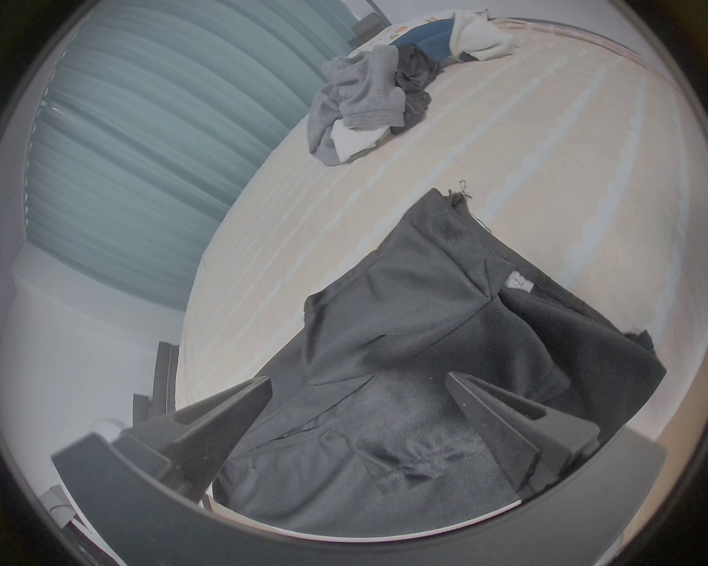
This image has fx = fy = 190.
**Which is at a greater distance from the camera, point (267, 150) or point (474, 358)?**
Of point (267, 150) and point (474, 358), the one farther from the camera is point (267, 150).

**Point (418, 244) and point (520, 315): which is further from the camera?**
Ranking point (418, 244) and point (520, 315) by depth, the farther comes out as point (418, 244).

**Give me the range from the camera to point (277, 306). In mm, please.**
The distance between the camera and point (277, 306) comes out to 271mm.

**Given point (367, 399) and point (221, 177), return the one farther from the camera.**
Given point (367, 399) and point (221, 177), the farther one from the lens is point (221, 177).

